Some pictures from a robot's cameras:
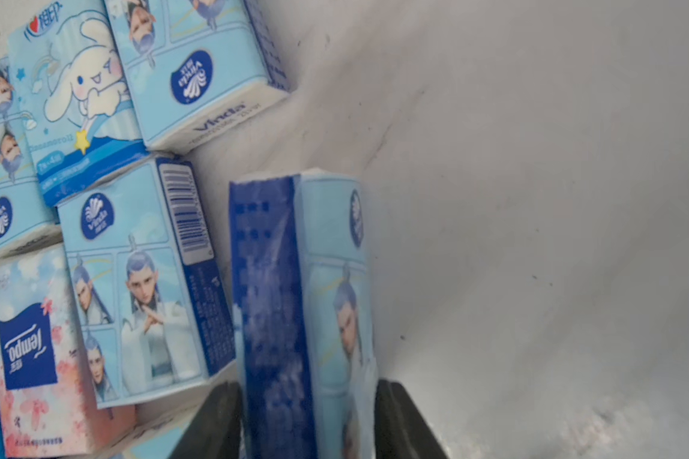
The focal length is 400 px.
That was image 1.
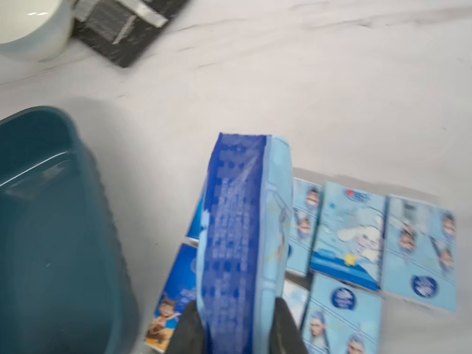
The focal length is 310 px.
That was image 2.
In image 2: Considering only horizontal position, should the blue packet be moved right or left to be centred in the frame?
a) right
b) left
b) left
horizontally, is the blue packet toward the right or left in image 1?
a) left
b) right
a) left
